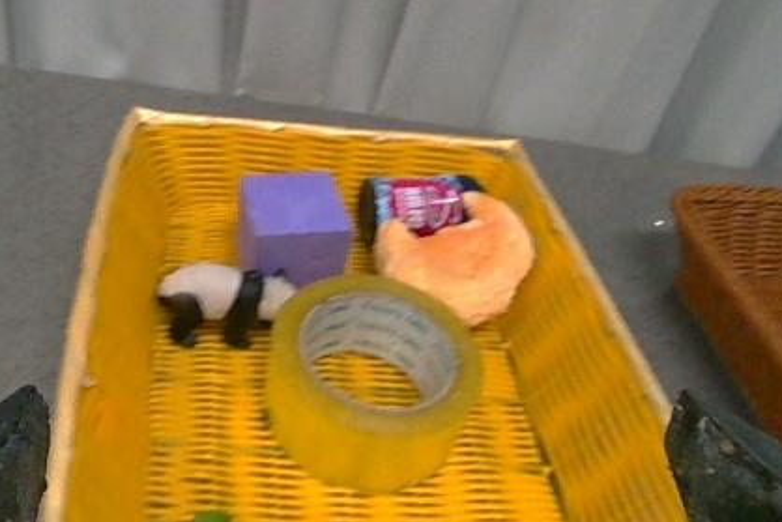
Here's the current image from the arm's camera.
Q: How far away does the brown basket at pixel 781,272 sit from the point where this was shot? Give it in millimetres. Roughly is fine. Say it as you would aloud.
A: Five hundred sixty-five millimetres
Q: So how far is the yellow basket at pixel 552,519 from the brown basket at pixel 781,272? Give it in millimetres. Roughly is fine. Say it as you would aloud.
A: Three hundred thirty-three millimetres
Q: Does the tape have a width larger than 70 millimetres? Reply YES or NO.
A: YES
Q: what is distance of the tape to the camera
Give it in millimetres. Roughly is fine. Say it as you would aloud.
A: Three hundred fifty millimetres
